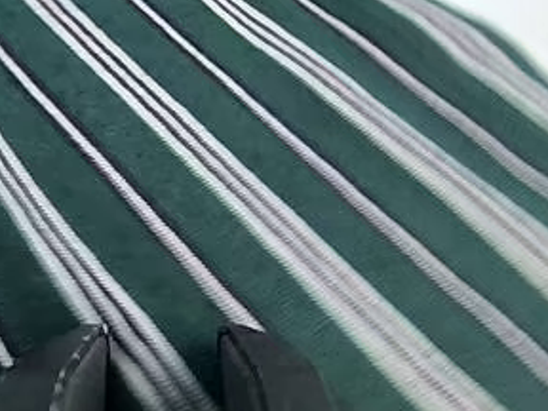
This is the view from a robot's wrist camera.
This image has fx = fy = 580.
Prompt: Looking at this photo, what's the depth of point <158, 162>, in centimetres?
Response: 12.7 cm

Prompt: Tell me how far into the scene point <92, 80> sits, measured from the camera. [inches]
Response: 5.4 in

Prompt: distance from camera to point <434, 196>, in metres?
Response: 0.138 m

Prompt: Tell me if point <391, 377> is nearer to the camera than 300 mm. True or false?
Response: true

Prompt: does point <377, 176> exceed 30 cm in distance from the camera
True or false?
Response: false

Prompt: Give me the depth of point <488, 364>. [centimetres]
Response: 11.6 cm

